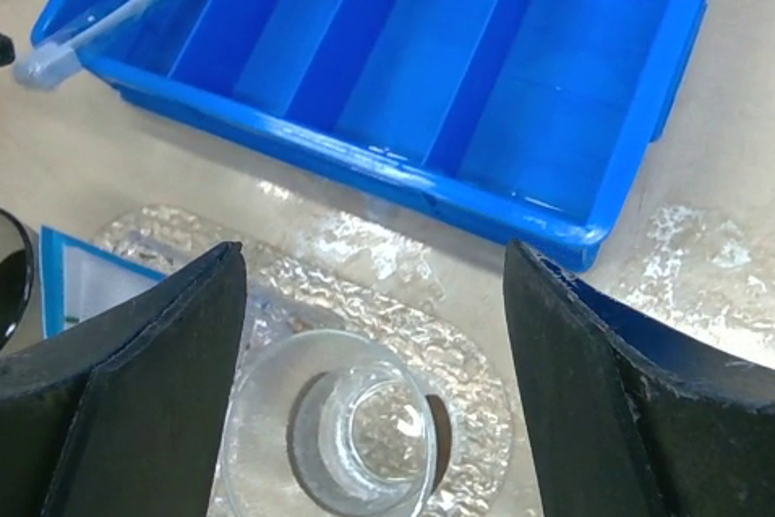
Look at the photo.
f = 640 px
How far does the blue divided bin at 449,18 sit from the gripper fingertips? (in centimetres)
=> 27.5 centimetres in a straight line.
